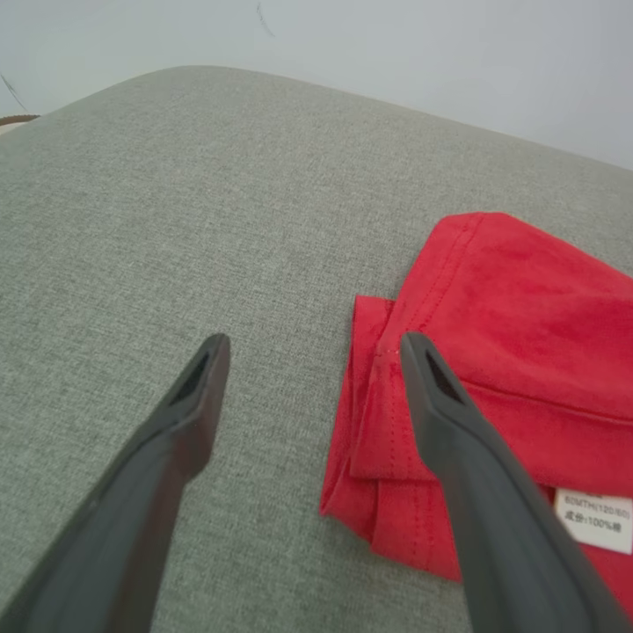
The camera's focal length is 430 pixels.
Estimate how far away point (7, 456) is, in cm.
13.3
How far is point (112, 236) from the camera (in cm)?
19.3
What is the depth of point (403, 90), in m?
0.54
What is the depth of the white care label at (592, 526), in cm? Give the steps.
Real span ≈ 1.5 cm
Endpoints: (590, 544), (597, 496)
Span in the image = √((597 - 590)² + (544 - 496)²) = 49 px
Distance = focal length · real span / span in the image = 430 · 1.5 / 49 = 13.2 cm
